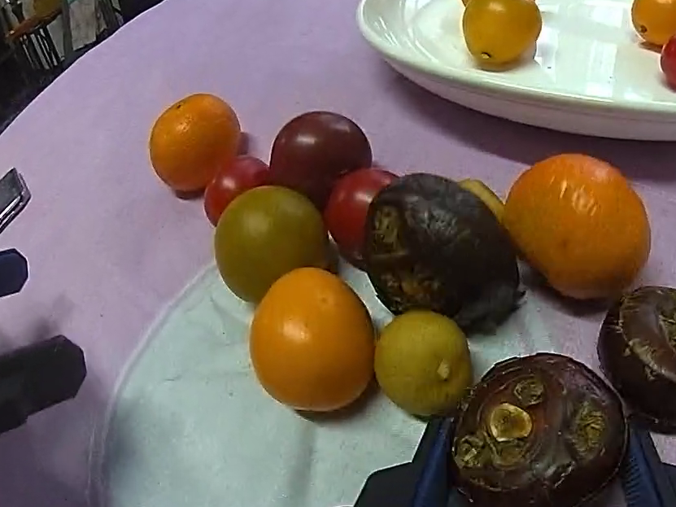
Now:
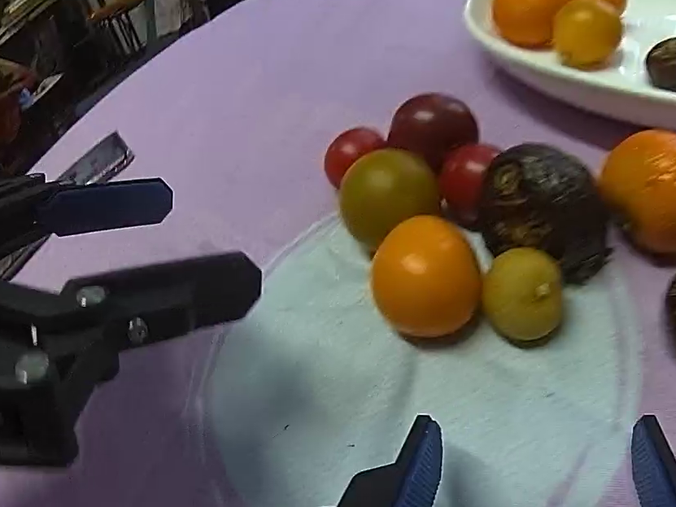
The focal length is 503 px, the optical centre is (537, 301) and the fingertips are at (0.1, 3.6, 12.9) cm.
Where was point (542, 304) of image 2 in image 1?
[435, 380]
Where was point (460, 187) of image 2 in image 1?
[349, 222]
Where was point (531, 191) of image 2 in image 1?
[414, 240]
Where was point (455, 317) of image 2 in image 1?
[348, 388]
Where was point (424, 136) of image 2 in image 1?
[307, 164]
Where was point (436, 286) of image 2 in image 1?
[321, 354]
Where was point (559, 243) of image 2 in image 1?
[454, 297]
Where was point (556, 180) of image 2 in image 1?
[444, 223]
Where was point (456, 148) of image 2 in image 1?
[345, 175]
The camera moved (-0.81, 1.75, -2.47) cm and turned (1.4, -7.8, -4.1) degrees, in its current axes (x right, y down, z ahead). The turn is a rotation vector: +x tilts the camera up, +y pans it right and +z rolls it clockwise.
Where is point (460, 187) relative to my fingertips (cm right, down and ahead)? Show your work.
In image 1: (349, 222)
Lens distortion: small
Corrected for the turn = (349, 222) rotated by (-1.4, 7.8, 4.1) degrees = (430, 227)
Parallax in y = 227 − 187 = 40 px
Pixels from centre = 227 − 301 = -74 px
Depth = (focal length × move down − pixels from centre × move ahead) / parallax = (503 × 1.75 − (-74) × (-2.47)) / 40 = (880.25 − 182.78) / 40 = 697.47 / 40 = 17.4 cm
Right of the camera = (x − centre x) × depth / focal length = (460 − 537) × 17.4 / 503 = -2.7 cm
Down from the camera = (y − centre y) × depth / focal length = (187 − 301) × 17.4 / 503 = -3.9 cm
Offset = (right, down, depth) − fingertips = (-2.7, -3.9, 17.4) − (0.1, 3.6, 12.9) = (-2.8, -7.5, 4.5) cm
Between the fingers? no
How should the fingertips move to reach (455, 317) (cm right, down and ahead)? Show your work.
In image 1: (348, 388)
Lens distortion: small
Corrected for the turn = (348, 388) rotated by (-1.4, 7.8, 4.1) degrees = (416, 386)
Parallax in y = 386 − 317 = 69 px
Pixels from centre = 386 − 301 = 85 px
Depth = (focal length × move down − pixels from centre × move ahead) / parallax = (503 × 1.75 − 85 × (-2.47)) / 69 = (880.25 − (-209.95)) / 69 = 1090.2 / 69 = 15.8 cm
Right of the camera = (x − centre x) × depth / focal length = (455 − 537) × 15.8 / 503 = -2.6 cm
Down from the camera = (y − centre y) × depth / focal length = (317 − 301) × 15.8 / 503 = 0.5 cm
Offset = (right, down, depth) − fingertips = (-2.6, 0.5, 15.8) − (0.1, 3.6, 12.9) = (-2.7, -3.1, 2.9) cm
Between the fingers? no
